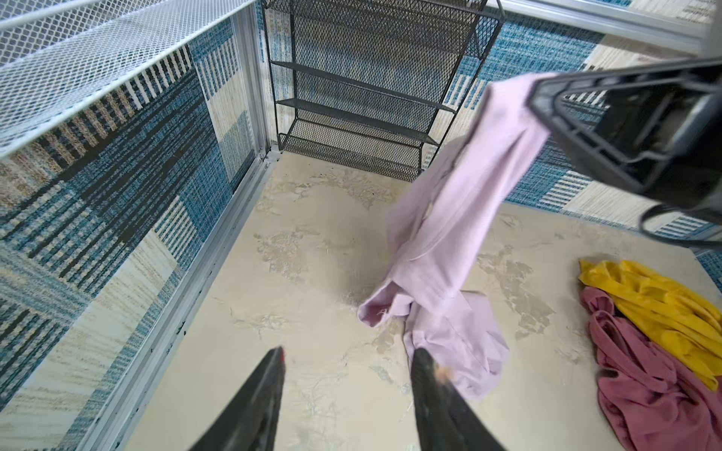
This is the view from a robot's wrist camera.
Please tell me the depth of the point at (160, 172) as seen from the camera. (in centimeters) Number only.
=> 39.3
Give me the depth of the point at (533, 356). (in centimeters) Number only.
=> 45.2
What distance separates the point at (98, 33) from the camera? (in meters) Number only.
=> 0.222
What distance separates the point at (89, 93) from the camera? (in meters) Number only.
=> 0.182
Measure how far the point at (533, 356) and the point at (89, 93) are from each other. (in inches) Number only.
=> 26.2
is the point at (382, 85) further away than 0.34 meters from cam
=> Yes.
